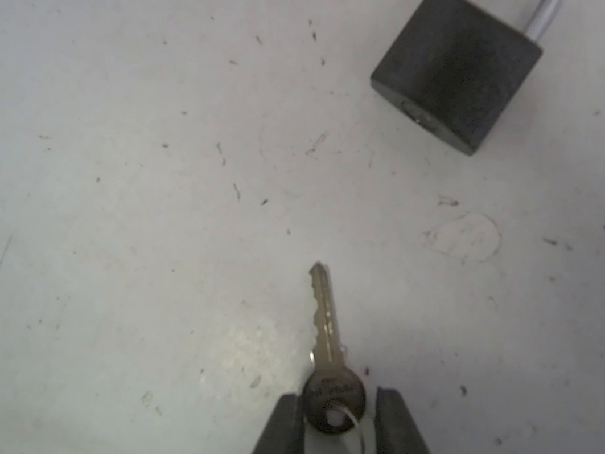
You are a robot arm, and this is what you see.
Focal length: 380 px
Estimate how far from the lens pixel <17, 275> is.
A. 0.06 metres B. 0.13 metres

B

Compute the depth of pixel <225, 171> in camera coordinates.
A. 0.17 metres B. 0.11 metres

B

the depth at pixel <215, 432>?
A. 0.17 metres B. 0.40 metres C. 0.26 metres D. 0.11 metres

D

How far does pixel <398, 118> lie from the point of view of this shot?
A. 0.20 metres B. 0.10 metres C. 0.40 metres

B

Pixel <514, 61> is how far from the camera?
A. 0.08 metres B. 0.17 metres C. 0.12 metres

A

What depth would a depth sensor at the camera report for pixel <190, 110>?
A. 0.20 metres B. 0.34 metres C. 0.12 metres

C

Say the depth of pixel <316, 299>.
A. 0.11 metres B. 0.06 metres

A

